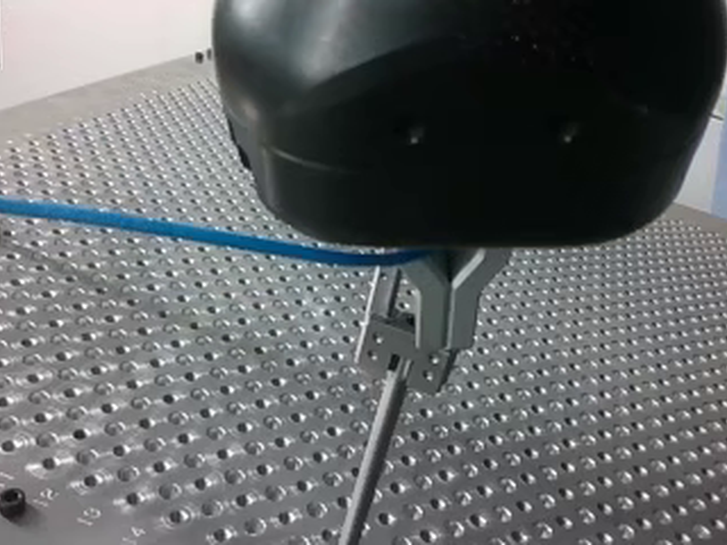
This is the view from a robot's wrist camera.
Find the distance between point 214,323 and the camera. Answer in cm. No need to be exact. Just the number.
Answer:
41
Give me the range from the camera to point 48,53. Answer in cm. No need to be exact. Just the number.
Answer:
152
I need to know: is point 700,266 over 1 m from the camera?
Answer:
No
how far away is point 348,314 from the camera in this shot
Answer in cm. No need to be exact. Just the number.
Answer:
45
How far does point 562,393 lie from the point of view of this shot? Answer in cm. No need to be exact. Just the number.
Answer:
42
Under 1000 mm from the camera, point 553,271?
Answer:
Yes
